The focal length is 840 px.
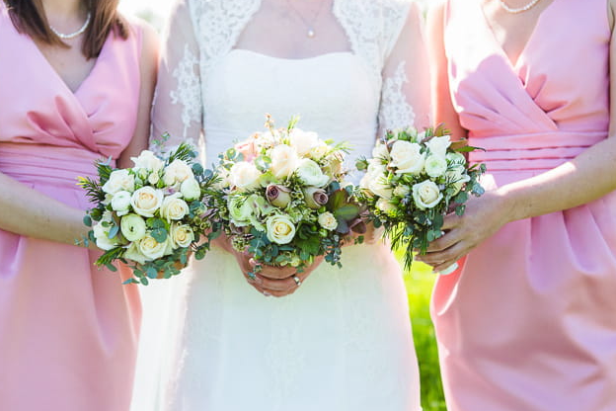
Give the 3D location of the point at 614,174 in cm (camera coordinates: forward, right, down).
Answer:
(311, 112, -11)

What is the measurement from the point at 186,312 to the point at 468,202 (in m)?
1.21

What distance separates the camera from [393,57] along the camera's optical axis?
340 centimetres

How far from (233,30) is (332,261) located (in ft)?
3.61

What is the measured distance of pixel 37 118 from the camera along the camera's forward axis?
310cm

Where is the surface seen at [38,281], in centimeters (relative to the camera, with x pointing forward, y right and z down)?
(313, -101, 28)

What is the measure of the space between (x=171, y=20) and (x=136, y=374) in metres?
1.54

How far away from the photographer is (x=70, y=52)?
3.28 meters

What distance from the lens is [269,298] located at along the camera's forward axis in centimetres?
328

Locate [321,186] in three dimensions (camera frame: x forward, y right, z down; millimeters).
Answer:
(2729, 43, -62)

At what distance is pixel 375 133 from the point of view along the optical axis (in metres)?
3.44

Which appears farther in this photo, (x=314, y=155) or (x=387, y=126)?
(x=387, y=126)

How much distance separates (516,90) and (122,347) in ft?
5.96

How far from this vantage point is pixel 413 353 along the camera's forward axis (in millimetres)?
3457

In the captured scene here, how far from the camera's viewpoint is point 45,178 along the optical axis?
317cm

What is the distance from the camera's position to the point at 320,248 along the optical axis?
9.10ft

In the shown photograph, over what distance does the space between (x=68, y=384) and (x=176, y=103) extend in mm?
1156

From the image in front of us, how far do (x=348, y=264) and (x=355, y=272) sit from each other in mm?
42

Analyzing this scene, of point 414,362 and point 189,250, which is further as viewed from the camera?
point 414,362

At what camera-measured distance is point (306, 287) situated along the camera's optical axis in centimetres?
330
